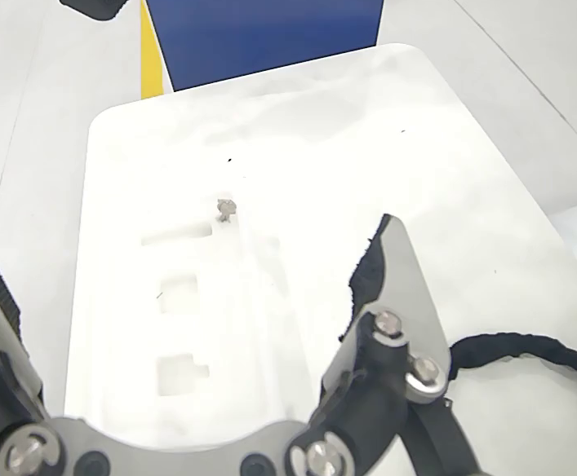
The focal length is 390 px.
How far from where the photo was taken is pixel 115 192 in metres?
0.57

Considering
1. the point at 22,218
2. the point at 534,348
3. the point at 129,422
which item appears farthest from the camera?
the point at 22,218

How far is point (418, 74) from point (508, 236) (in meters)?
0.30

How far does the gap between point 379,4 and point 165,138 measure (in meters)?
0.44

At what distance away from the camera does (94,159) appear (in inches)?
23.83

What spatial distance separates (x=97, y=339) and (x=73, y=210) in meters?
1.02

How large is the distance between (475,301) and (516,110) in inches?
49.50

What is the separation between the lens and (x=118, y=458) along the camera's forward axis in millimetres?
57

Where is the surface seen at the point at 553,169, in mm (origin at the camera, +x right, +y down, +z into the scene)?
(791, -211, 1378)

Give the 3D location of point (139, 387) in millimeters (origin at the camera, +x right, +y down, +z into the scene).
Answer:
(-154, 160, 403)

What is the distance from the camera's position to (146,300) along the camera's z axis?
1.487ft

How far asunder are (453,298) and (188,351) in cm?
29.6

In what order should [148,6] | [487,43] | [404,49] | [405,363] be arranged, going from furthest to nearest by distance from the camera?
1. [487,43]
2. [404,49]
3. [148,6]
4. [405,363]

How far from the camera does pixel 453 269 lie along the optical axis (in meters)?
0.51

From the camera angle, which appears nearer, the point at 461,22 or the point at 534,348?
the point at 534,348

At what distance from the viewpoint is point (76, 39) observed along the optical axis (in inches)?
69.85

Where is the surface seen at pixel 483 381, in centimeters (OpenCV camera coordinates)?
(18.5, 13.8, 44.8)

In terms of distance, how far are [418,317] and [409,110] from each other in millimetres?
597

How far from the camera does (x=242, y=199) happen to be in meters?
0.56

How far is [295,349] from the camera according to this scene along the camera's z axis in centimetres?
46.1

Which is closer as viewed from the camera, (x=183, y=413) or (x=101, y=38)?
(x=183, y=413)

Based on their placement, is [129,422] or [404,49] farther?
[404,49]

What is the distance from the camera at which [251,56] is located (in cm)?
73.3
